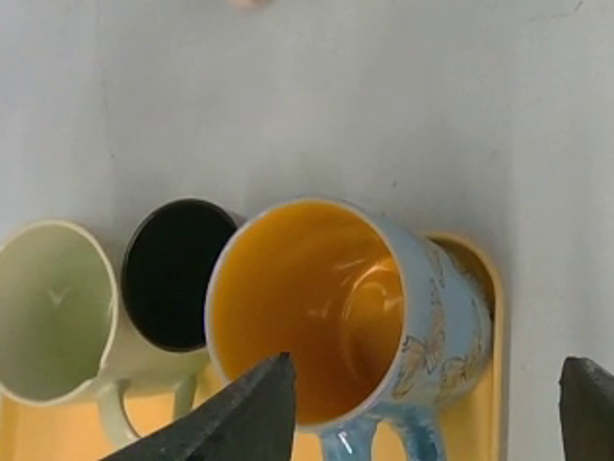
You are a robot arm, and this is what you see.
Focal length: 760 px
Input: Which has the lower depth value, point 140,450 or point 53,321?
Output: Point 140,450.
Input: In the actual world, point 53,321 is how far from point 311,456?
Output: About 15.2 cm.
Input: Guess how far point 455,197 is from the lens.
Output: About 38.2 cm.
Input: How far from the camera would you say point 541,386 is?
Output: About 34.3 cm.
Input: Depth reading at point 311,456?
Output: About 39.0 cm.
